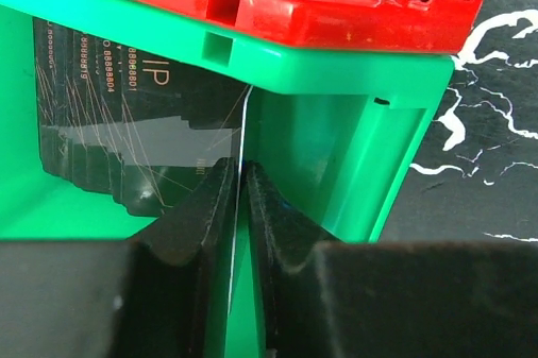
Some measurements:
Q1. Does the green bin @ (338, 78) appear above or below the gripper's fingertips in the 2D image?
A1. above

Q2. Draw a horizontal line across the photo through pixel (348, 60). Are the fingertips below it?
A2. yes

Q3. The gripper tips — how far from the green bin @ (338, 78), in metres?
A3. 0.062 m

